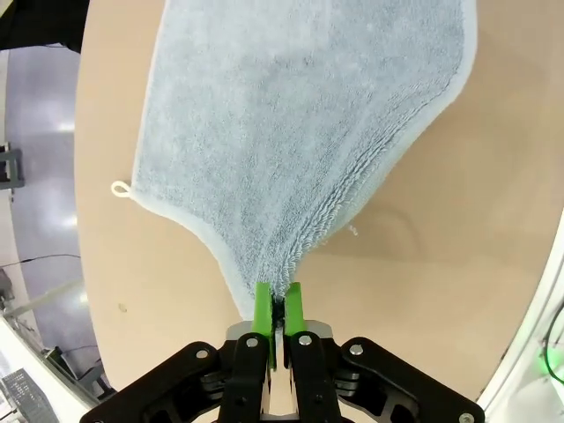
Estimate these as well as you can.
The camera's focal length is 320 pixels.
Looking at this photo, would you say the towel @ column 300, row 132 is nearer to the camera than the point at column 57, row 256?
yes

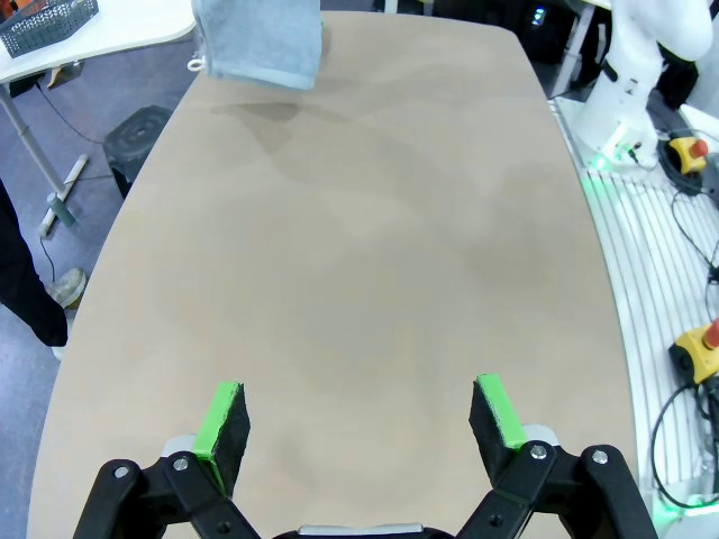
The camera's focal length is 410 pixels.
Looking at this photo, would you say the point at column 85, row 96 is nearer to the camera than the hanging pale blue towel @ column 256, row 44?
no

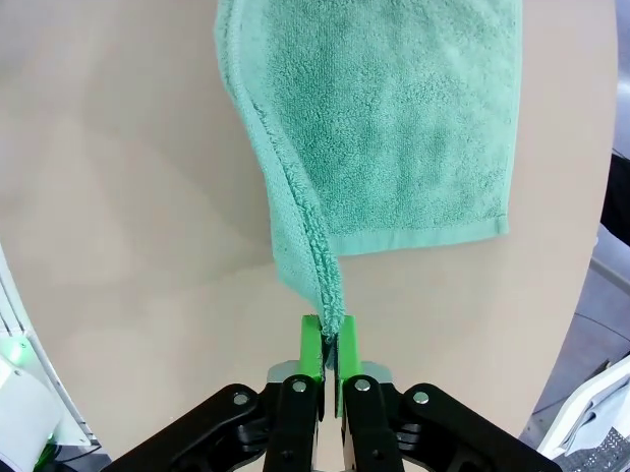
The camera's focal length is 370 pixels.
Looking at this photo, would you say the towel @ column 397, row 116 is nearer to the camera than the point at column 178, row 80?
no

